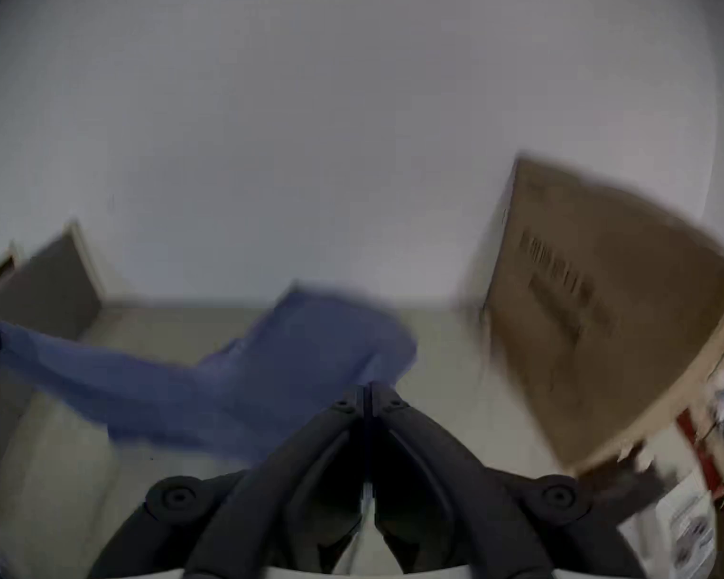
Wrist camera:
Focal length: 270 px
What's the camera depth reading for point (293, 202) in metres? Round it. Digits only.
0.37
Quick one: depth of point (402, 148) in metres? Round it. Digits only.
0.33
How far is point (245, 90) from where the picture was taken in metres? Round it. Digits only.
0.27
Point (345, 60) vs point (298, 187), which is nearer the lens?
point (345, 60)
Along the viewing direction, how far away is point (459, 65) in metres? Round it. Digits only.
0.26
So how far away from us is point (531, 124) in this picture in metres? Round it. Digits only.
0.30
